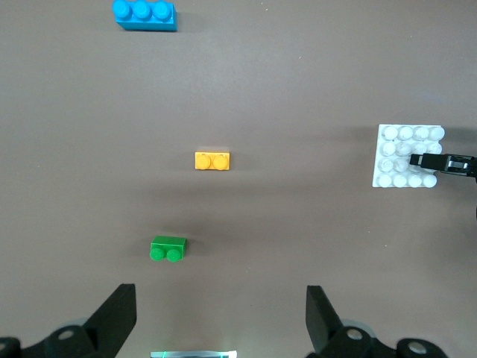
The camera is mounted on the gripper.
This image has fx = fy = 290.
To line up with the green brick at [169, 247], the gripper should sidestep left.
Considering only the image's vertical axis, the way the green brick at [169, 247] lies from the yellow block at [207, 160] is down.
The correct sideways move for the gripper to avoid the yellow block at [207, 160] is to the right.
